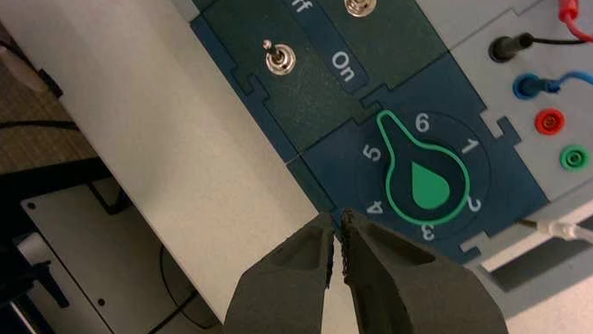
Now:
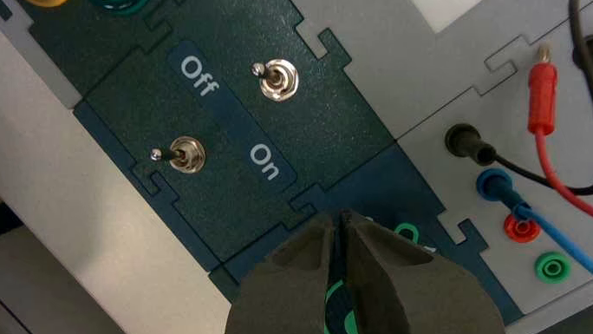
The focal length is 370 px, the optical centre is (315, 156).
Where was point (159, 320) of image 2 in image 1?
[211, 251]
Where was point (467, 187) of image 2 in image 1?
[505, 90]
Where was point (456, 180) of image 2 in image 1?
[496, 84]
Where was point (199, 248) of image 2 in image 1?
[281, 140]
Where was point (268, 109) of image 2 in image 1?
[349, 24]
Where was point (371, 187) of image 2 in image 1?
[428, 89]
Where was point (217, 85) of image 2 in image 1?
[310, 4]
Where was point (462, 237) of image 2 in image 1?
[500, 132]
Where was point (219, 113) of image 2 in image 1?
[310, 26]
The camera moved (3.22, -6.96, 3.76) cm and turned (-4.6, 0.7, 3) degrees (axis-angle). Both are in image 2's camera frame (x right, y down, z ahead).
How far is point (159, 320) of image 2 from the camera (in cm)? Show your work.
Match in image 1: (211, 251)
Lens distortion: small
Corrected for the turn = (211, 251) rotated by (4.6, -0.7, -3) degrees = (212, 226)
Shift in y = 226 − 320 = -94 px
Pixels from centre = 226 − 156 = 70 px
Depth = (focal length × move down − pixels from centre × move ahead) ÷ shift = (370 × (-6.96) − 70 × 3.76) ÷ (-94) = (-2575.2 − 263.2) ÷ (-94) = -2838.4 ÷ (-94) = 30.2 cm
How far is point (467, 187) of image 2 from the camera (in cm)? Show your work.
Match in image 1: (505, 90)
Lens distortion: small
Corrected for the turn = (505, 90) rotated by (4.6, -0.7, -3) degrees = (498, 49)
Shift in y = 49 − 187 = -138 px
Pixels from centre = 49 − 156 = -107 px
Depth = (focal length × move down − pixels from centre × move ahead) ÷ shift = (370 × (-6.96) − (-107) × 3.76) ÷ (-138) = (-2575.2 − (-402.32)) ÷ (-138) = -2172.88 ÷ (-138) = 15.7 cm
